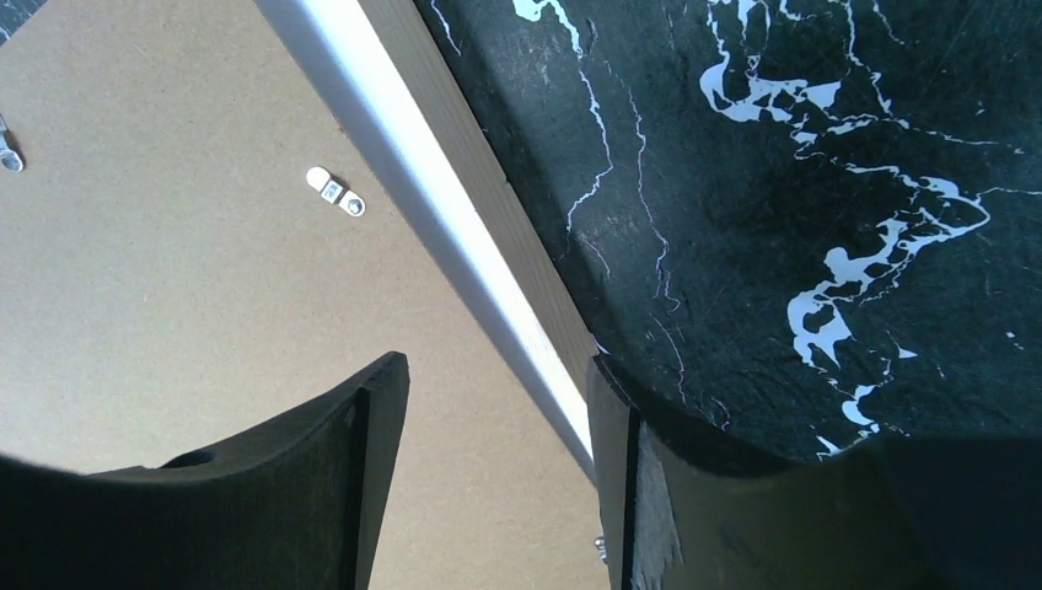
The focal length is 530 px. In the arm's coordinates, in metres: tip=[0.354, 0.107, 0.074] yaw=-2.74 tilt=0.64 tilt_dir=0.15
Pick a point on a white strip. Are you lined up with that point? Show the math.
White strip: at (449, 219)
Going straight down, the gripper lands at: (600, 255)
Offset right in the image: about -0.060 m
Offset up in the image: about -0.001 m
Image right, in the arm's axes = (cos(yaw), sin(yaw)) = (cos(-2.74), sin(-2.74)) = (-0.920, -0.391)
Image up, in the arm's axes = (-sin(yaw), cos(yaw)) = (0.391, -0.920)
Move = offset right * image right + offset up * image up = -0.060 * (-0.920, -0.391) + (-0.001) * (0.391, -0.920) = (0.055, 0.024) m
New position = tip + move = (0.354, 0.107) + (0.055, 0.024) = (0.409, 0.131) m
Distance to move = sqrt(0.055^2 + 0.024^2) = 0.060 m
Lined up (within 0.02 m)? 0.060 >= 0.02, so no
